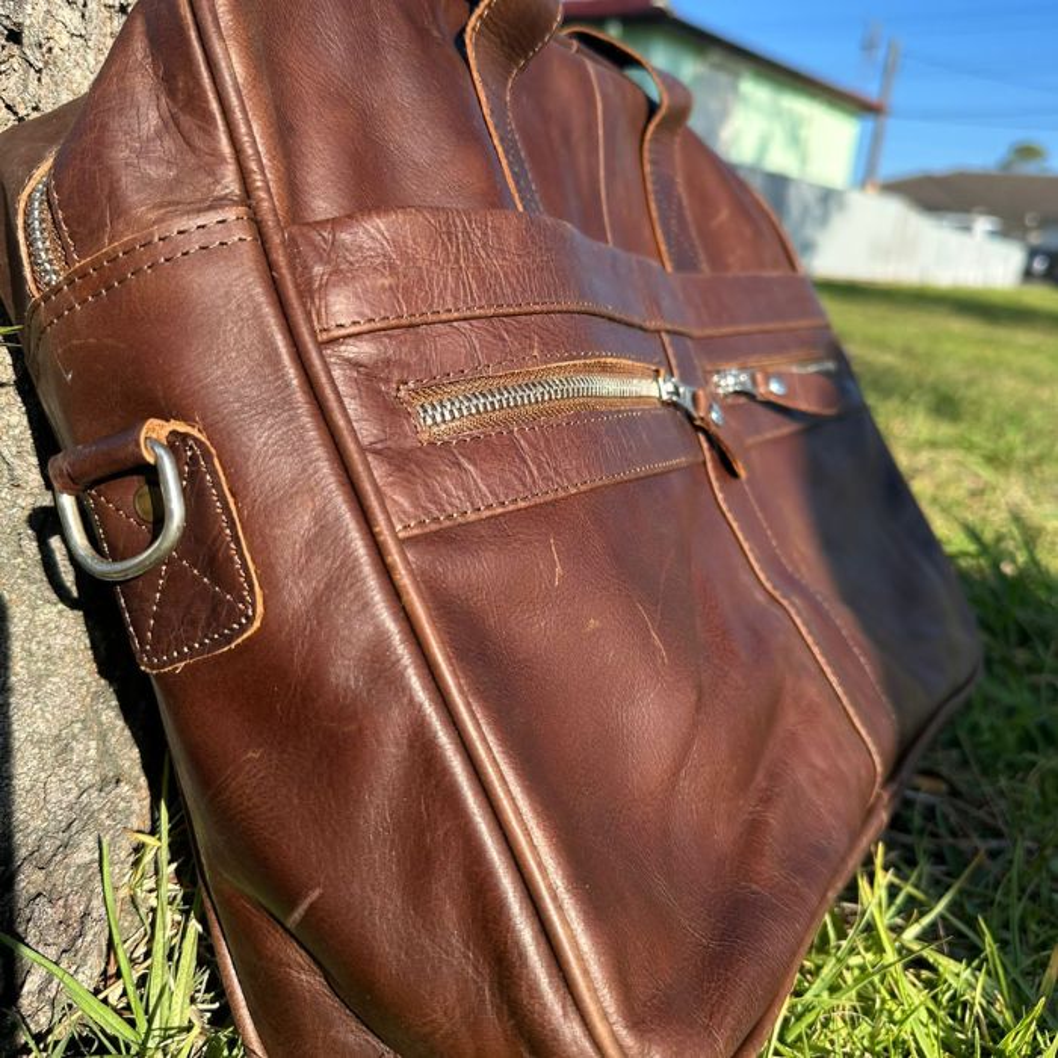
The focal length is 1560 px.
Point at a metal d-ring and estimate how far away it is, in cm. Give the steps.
Pixel: (156, 546)
Opposite edges: (77, 563), (180, 488)
Span in pixels = sqrt((180 - 77)^2 + (563 - 488)^2) = 127 px
True span: about 3.5 cm
Depth = focal length * true span / span in pixels = 1560 * 3.5 / 127 = 43.0 cm
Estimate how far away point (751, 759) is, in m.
0.52
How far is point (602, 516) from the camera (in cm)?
48.9
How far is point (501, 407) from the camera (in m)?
0.47
